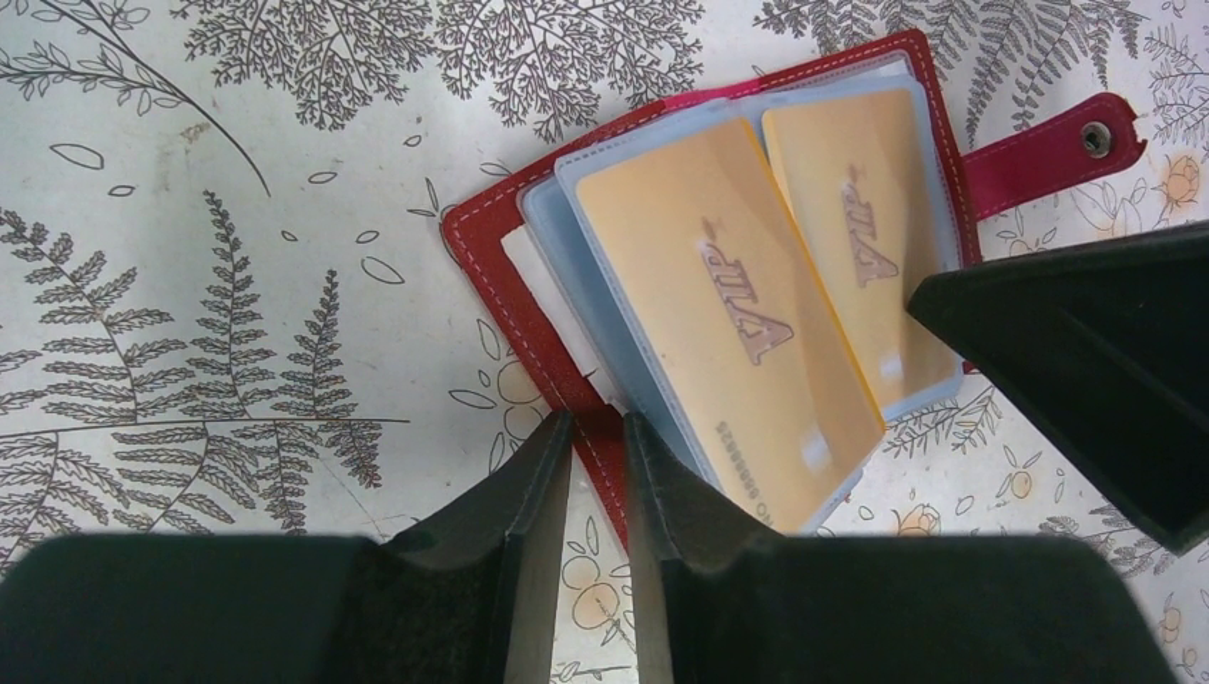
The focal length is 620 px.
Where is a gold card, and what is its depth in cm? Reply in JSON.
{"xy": [699, 238], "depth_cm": 13.1}
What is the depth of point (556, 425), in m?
0.13
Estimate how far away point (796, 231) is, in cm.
14.7
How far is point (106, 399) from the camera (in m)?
0.12
